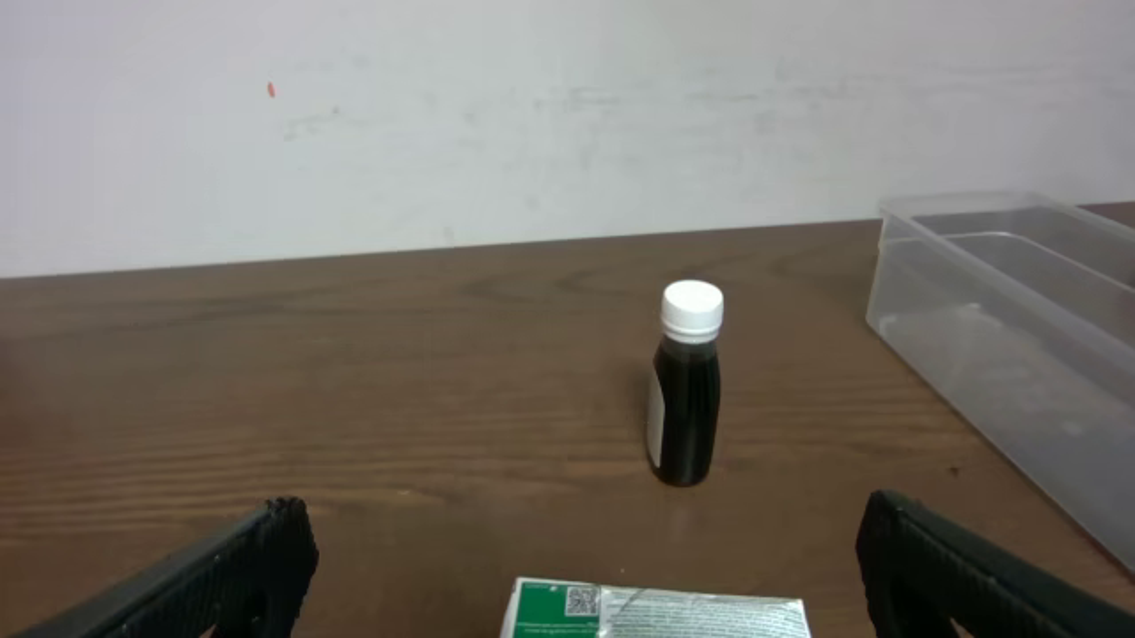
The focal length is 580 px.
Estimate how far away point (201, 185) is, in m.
0.551
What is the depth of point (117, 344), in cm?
46.7
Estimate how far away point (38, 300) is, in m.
0.535
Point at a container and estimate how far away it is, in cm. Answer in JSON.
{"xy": [1002, 291], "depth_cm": 31.3}
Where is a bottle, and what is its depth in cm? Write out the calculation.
Pixel: (687, 374)
Edges: (651, 380), (719, 385)
Size in pixels = √((719 - 651)² + (385 - 380)²) = 68 px
Physical size ≈ 3.4 cm
Depth = focal length · physical size / size in pixels = 580 · 3.4 / 68 = 29.0 cm
